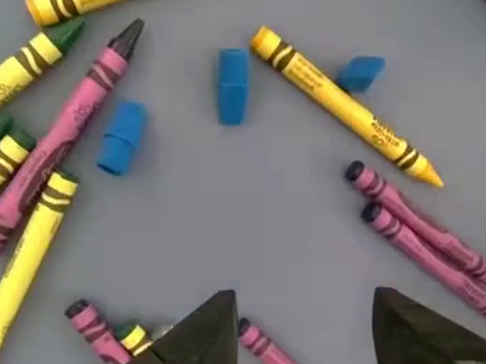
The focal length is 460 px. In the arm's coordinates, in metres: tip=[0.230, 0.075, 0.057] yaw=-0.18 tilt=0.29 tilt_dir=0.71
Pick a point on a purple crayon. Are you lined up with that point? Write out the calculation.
Purple crayon: at (363, 177)
Spot straight below the gripper: (257, 266)
Gap right in the picture ≈ 0.039 m
Gap up in the picture ≈ 0.033 m
Picture right, in the arm's axes = (cos(yaw), sin(yaw)) = (cos(-0.18), sin(-0.18)) = (0.984, -0.179)
Picture up, in the arm's axes = (-sin(yaw), cos(yaw)) = (0.179, 0.984)
Move = gap right * picture right + gap up * picture up = 0.039 * (0.984, -0.179) + 0.033 * (0.179, 0.984) = (0.044, 0.025) m
Goal = tip + move = (0.230, 0.075) + (0.044, 0.025) = (0.274, 0.100) m
Distance to move = sqrt(0.044^2 + 0.025^2) = 0.051 m
Lined up (within 0.02 m)? 0.051 >= 0.02, so no
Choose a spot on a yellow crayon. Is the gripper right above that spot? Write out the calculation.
Yellow crayon: at (53, 202)
Spot straight below the gripper: (257, 266)
Gap right in the picture ≈ -0.069 m
Gap up in the picture ≈ 0.025 m
Picture right, in the arm's axes = (cos(yaw), sin(yaw)) = (cos(-0.18), sin(-0.18)) = (0.984, -0.179)
Picture up, in the arm's axes = (-sin(yaw), cos(yaw)) = (0.179, 0.984)
Move = gap right * picture right + gap up * picture up = -0.069 * (0.984, -0.179) + 0.025 * (0.179, 0.984) = (-0.063, 0.037) m
Goal = tip + move = (0.230, 0.075) + (-0.063, 0.037) = (0.167, 0.112) m
Distance to move = sqrt((-0.063)^2 + 0.037^2) = 0.073 m
Lined up (within 0.02 m)? 0.073 >= 0.02, so no
